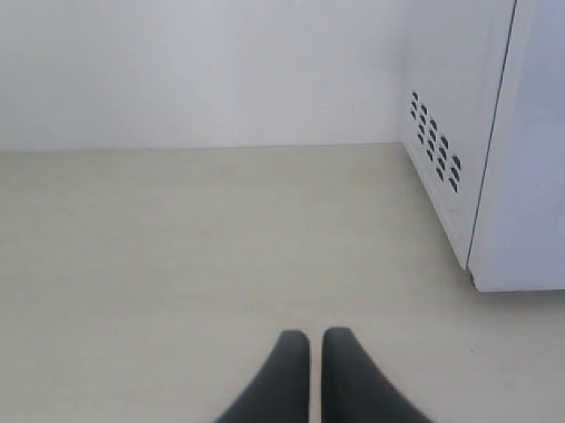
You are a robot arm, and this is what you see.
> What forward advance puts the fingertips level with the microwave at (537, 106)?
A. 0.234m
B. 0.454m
A
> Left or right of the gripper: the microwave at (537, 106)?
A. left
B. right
B
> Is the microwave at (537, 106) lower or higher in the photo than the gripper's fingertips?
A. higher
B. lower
A
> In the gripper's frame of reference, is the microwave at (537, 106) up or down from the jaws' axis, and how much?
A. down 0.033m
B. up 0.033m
B
